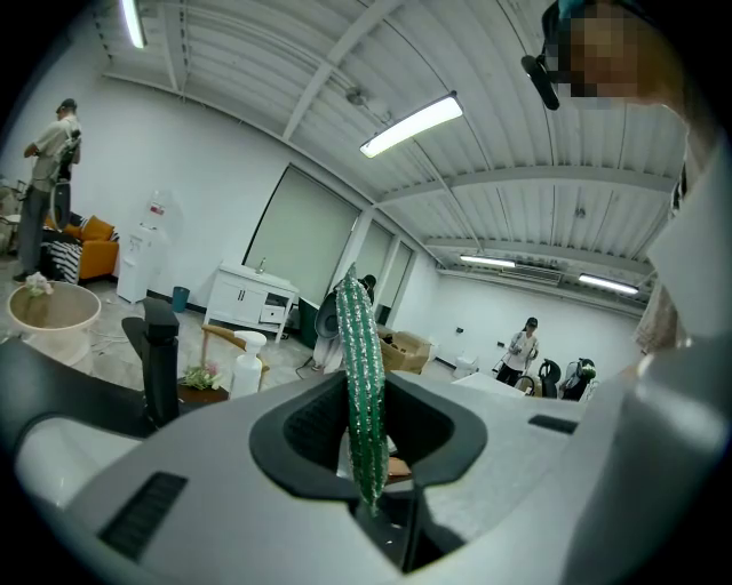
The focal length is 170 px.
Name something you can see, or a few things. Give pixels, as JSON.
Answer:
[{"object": "ceiling strip lights", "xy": [413, 125]}]

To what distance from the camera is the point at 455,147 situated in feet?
4.852

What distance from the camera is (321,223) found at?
2871 millimetres

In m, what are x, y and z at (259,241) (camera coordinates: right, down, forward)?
(-1.554, -0.711, 2.297)

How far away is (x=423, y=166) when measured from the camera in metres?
1.986

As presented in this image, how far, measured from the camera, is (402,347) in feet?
8.833

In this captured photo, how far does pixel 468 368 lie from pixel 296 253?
4.245m

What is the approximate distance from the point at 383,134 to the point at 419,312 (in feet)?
14.065

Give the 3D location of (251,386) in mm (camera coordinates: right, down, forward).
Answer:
(-186, 163, 234)

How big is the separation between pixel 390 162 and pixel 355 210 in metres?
1.252

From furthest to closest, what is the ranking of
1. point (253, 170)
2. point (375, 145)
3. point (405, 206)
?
point (405, 206), point (253, 170), point (375, 145)

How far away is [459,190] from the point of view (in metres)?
1.899

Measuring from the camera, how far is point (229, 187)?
1799mm

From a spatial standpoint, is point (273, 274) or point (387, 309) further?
point (387, 309)

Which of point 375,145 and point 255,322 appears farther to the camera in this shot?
point 255,322

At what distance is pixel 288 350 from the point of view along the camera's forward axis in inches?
83.01

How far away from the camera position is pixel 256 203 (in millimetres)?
2108

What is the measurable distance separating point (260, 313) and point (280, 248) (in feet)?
3.637
